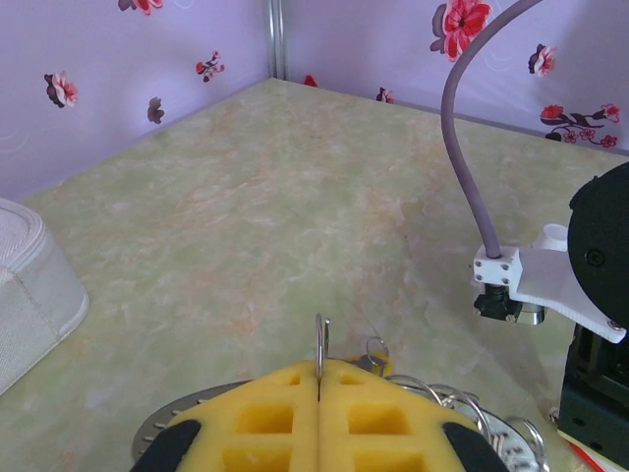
Where along the depth axis is point (204, 274), counting from the camera? Roughly is fine.
377 mm
Depth to point (92, 378), please. Roughly is fine.
294 mm
What's the 3D distance point (92, 378) to point (204, 274)? Roughly is fine.
126 mm
How far apart are point (339, 453) and point (216, 314) in real space, point to point? Roughly is fine.
300 mm
